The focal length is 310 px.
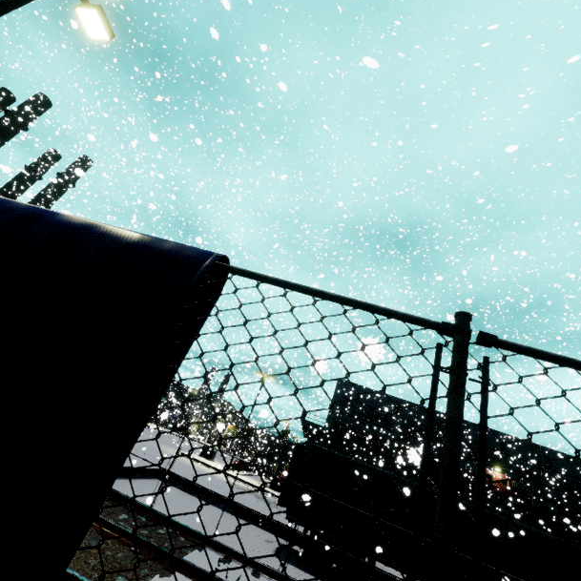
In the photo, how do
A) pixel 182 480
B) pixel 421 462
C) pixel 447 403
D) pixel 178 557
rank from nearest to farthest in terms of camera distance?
1. pixel 421 462
2. pixel 447 403
3. pixel 178 557
4. pixel 182 480

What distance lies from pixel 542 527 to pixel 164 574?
148 feet

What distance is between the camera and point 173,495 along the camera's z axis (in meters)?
13.4

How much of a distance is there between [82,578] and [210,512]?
11.1m

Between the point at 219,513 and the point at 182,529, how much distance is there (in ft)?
24.4

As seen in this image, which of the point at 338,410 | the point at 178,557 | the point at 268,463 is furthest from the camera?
the point at 268,463

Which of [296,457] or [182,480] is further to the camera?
[182,480]

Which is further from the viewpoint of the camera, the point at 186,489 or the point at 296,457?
the point at 186,489

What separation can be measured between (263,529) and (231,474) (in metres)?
15.0

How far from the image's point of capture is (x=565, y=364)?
3.95ft

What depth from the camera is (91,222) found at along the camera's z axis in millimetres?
1687

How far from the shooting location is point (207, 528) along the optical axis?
1085cm

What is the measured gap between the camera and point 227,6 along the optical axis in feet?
11.7

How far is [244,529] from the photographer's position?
42.2ft

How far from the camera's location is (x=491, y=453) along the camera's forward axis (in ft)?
121

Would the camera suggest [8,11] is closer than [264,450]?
Yes

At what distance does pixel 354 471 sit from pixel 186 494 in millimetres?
8484

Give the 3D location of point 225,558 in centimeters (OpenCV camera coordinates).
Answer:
(-150, 621, 704)

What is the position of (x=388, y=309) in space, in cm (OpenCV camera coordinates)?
(44, 8, 136)

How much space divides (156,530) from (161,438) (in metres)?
38.0

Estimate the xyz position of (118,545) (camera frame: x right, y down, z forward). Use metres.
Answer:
(-3.20, 4.74, 5.65)

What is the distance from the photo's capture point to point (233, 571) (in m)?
6.61

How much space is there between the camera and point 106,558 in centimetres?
518
